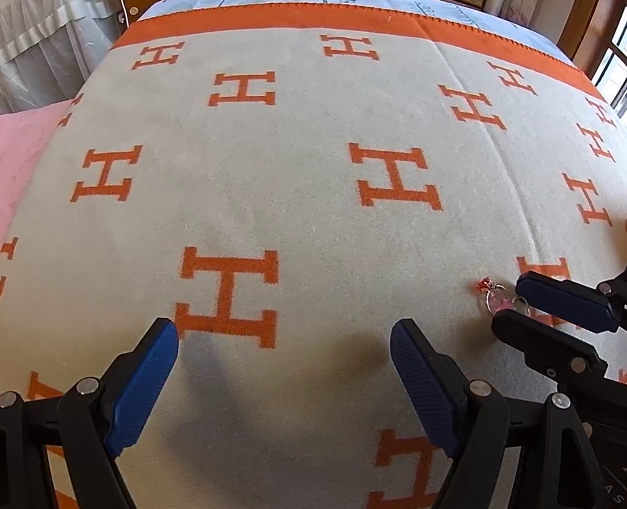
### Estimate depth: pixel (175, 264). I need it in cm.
13.5 cm

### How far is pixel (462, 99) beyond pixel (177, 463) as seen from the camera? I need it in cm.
10.3 cm

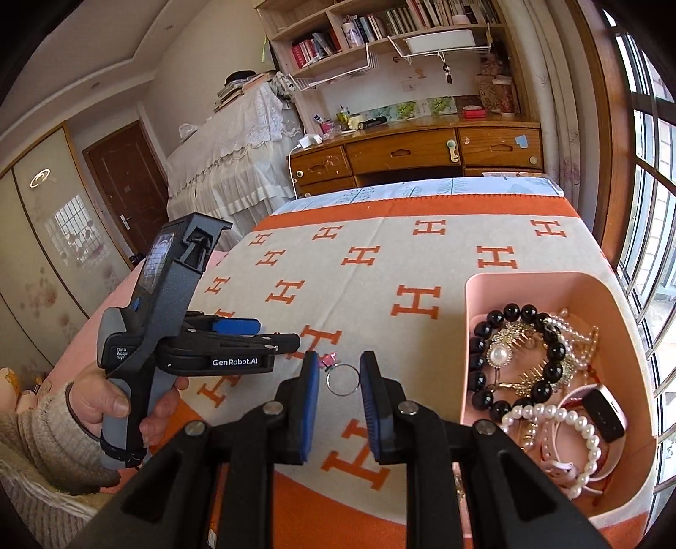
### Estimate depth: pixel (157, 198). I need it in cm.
260.9 cm

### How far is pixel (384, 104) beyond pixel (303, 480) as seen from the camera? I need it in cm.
107.4 cm

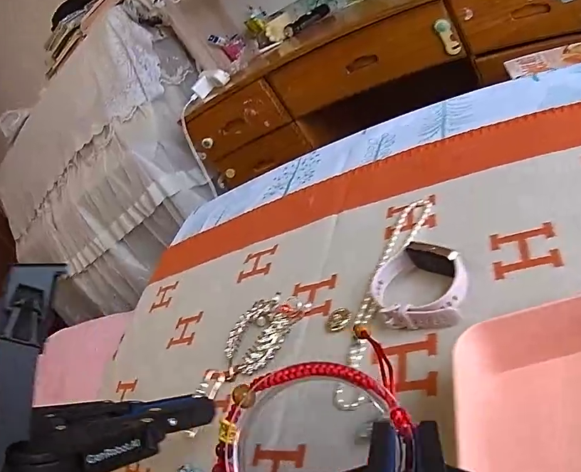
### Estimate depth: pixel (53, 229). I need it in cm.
179.5 cm

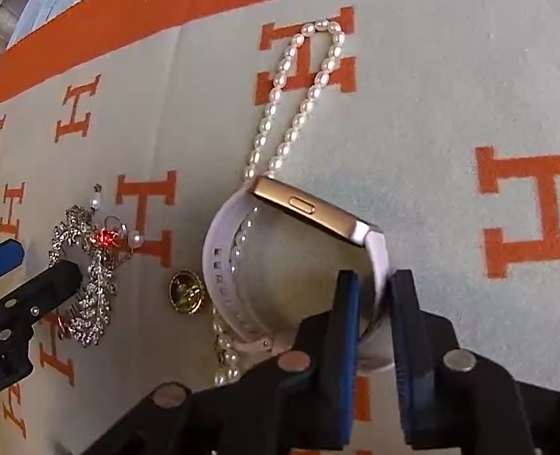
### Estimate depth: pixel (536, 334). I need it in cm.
10.4 cm

